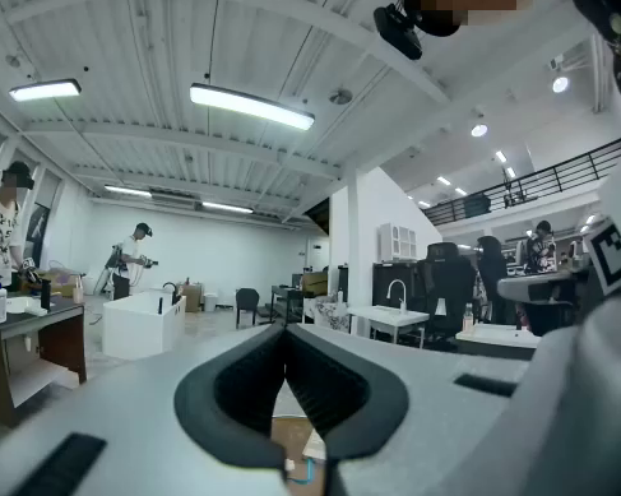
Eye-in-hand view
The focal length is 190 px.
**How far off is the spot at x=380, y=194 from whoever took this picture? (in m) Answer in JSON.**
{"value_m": 3.88}

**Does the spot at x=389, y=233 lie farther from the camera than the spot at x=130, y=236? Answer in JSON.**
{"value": true}

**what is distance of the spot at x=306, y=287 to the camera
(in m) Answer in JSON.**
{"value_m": 3.49}

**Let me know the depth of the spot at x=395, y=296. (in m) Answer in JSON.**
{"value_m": 2.16}

